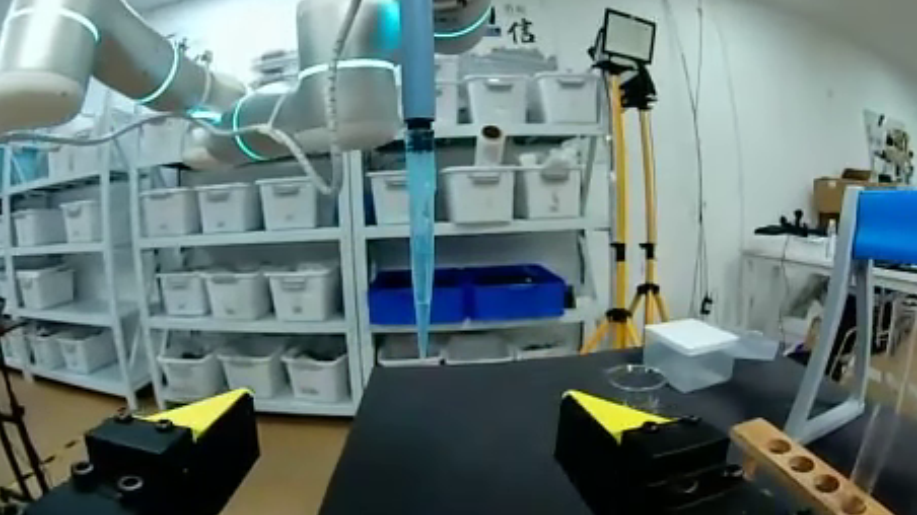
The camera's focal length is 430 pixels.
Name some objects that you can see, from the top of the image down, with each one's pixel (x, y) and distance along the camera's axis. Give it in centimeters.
1. white storage bin: [500, 98], 180.2 cm
2. white storage bin: [560, 98], 173.8 cm
3. white storage bin: [550, 191], 176.5 cm
4. white storage bin: [471, 193], 173.3 cm
5. white storage bin: [287, 203], 187.0 cm
6. white storage bin: [232, 207], 191.4 cm
7. white storage bin: [165, 211], 190.6 cm
8. blue storage bin: [524, 290], 174.6 cm
9. white storage bin: [307, 292], 185.9 cm
10. white storage bin: [183, 292], 198.2 cm
11. white storage bin: [246, 295], 188.7 cm
12. blue storage bin: [390, 303], 180.9 cm
13. yellow tripod: [619, 327], 167.3 cm
14. white storage bin: [86, 351], 208.9 cm
15. white storage bin: [690, 353], 46.2 cm
16. white storage bin: [256, 365], 192.6 cm
17. white storage bin: [313, 376], 191.0 cm

